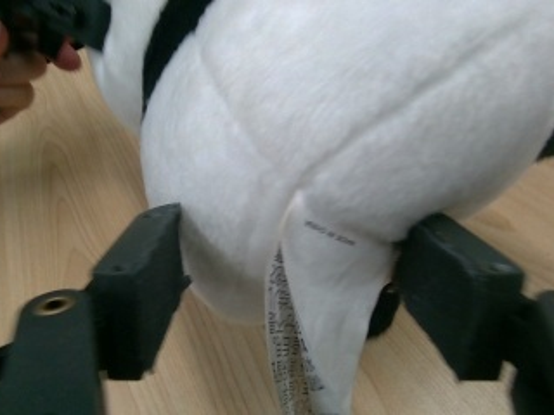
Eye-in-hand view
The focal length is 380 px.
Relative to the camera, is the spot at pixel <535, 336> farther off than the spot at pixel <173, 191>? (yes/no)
no
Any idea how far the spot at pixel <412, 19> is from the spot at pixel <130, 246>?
77 mm
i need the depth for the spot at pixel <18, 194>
298 mm
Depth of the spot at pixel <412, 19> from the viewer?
82 mm
